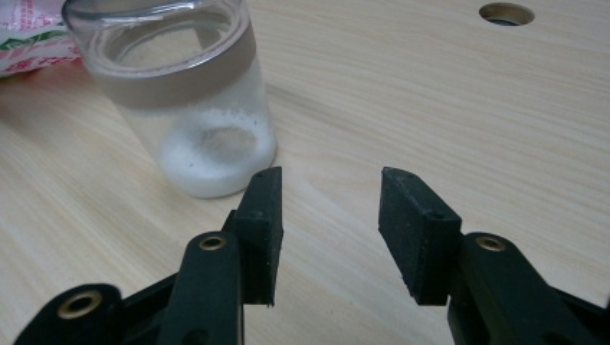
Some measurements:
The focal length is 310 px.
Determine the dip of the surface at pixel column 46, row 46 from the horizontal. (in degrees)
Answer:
62°
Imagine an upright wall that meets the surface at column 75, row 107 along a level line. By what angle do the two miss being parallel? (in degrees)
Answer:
90°
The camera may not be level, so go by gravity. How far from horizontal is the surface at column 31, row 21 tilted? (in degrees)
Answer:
19°
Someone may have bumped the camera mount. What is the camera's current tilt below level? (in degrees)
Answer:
52°
